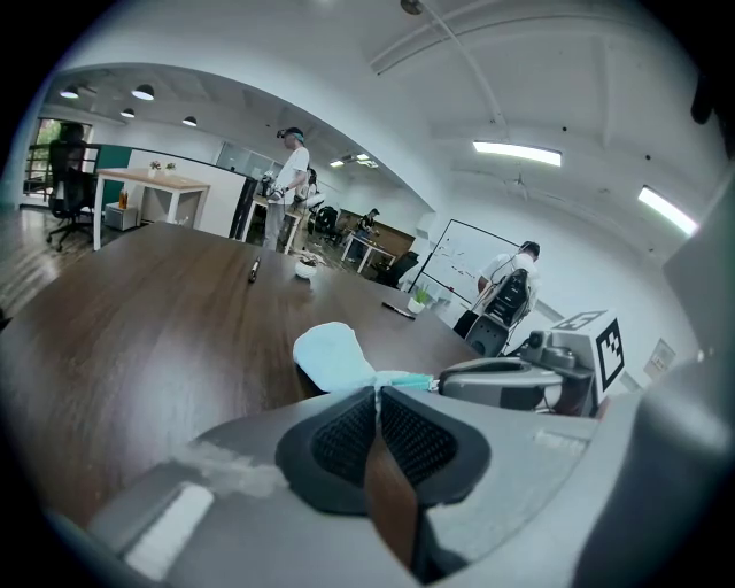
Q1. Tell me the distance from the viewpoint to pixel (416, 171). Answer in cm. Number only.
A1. 271.0

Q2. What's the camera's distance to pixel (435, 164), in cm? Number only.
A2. 278.2

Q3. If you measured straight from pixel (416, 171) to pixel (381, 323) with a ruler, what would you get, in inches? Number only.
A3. 133.0

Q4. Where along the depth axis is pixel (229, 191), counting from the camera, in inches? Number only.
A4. 61.6

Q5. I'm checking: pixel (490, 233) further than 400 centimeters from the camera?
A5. no

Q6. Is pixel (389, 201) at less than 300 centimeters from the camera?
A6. no

